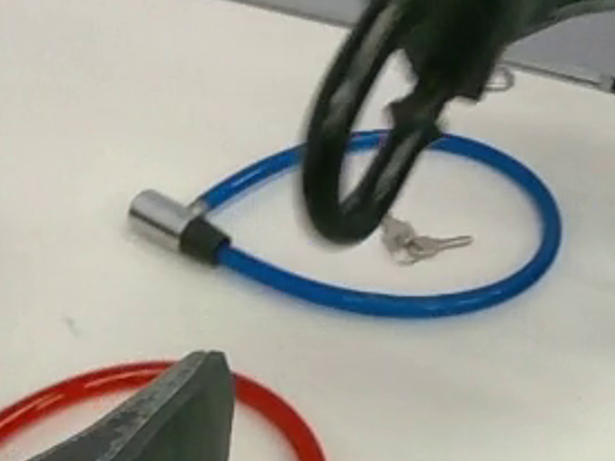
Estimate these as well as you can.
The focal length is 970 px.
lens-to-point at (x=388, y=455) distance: 466 millimeters
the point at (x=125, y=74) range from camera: 724 millimeters
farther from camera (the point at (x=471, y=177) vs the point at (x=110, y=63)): the point at (x=110, y=63)
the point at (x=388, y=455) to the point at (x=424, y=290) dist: 118 millimeters
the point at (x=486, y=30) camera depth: 179 millimeters
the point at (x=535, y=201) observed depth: 613 millimeters
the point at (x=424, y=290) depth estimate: 553 millimeters
